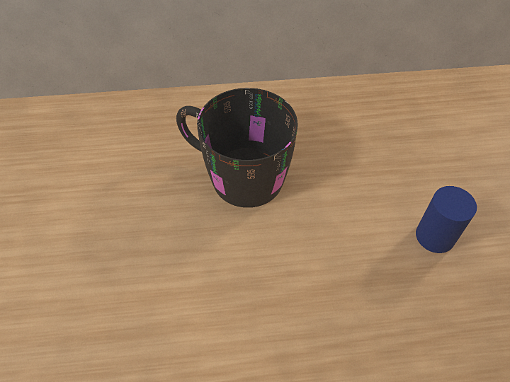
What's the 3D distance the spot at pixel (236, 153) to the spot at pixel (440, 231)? roughly 0.234 m
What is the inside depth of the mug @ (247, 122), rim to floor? roughly 0.083 m
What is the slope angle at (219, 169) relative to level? roughly 87°
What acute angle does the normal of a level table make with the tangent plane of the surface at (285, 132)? roughly 5°
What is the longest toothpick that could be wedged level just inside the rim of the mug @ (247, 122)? roughly 0.095 m
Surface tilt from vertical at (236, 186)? roughly 6°
